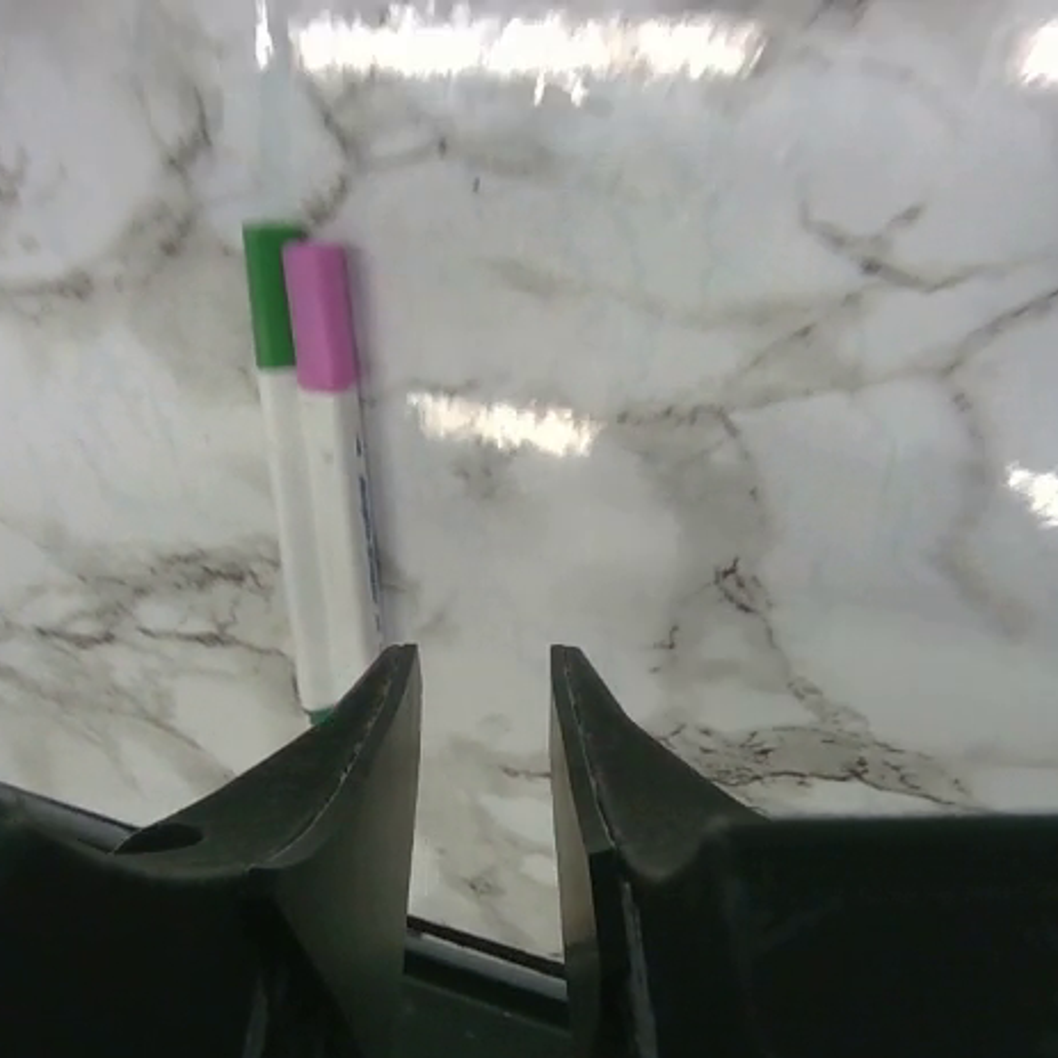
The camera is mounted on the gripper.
The true length of the pink cap near (316,268), not its pixel size, is 1.2 inches.
To grasp the pink cap near (316,268), the gripper must open about 0.5 inches.
